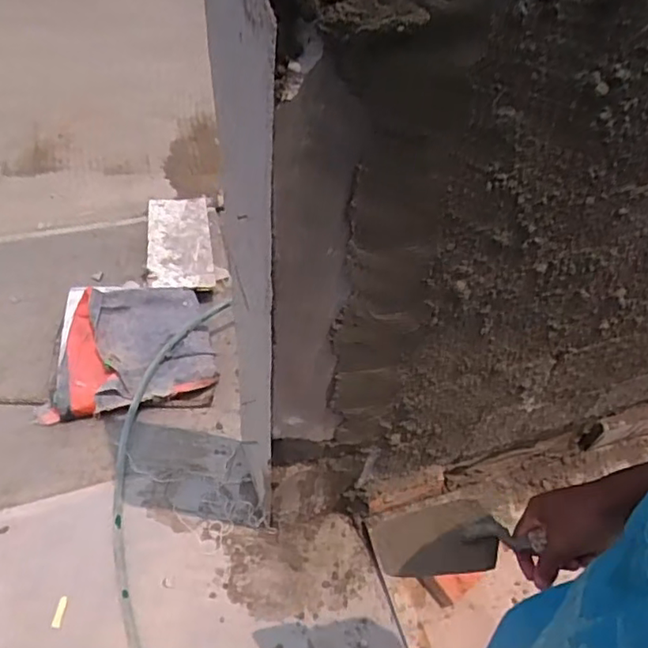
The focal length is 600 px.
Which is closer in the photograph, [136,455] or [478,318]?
[478,318]

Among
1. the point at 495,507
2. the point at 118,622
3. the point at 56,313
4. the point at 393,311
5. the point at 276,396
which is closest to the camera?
the point at 393,311

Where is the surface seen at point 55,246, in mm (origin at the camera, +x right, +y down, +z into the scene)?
(-830, -241, 1871)

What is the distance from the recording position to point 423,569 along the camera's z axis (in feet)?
2.249

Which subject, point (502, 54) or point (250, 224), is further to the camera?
point (250, 224)

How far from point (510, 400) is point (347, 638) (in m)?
0.582

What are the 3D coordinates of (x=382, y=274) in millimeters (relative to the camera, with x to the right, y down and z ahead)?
(72, -61, 749)

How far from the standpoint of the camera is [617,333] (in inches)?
43.05

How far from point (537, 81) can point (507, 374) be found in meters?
0.591

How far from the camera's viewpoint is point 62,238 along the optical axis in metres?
1.889

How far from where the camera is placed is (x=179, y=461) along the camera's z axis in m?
1.449

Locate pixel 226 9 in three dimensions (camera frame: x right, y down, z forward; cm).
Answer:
(-9.3, -30.0, 57.6)

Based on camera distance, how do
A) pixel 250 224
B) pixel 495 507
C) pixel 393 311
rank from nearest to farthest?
pixel 250 224 < pixel 393 311 < pixel 495 507

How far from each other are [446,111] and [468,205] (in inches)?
5.42

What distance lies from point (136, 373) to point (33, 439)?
0.942 ft

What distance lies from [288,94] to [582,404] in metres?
1.028

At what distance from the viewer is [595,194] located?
761 mm

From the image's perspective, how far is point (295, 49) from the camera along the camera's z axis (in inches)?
20.82

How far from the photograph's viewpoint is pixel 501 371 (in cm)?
105.8

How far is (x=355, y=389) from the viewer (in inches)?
38.11

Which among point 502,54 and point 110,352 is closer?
point 502,54

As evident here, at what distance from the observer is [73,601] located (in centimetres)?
123.5

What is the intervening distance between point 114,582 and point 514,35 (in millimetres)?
1224
